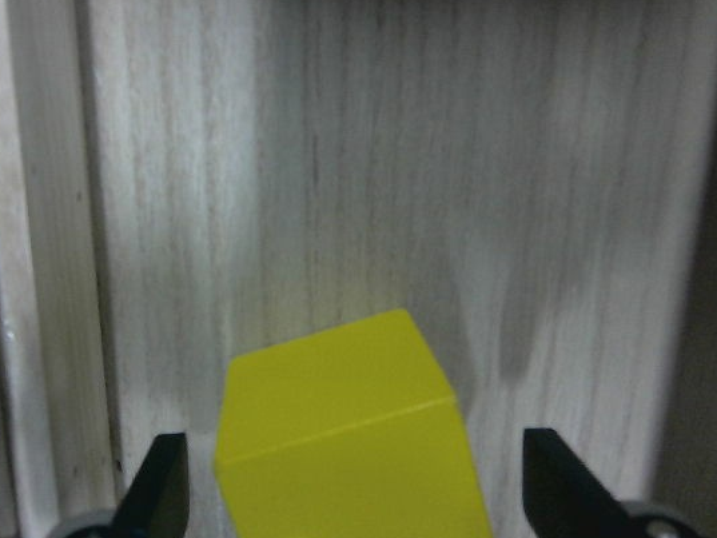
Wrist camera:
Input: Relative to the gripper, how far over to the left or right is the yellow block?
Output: Left: 0.2 inches.
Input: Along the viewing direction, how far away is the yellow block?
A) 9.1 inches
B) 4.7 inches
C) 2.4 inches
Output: B
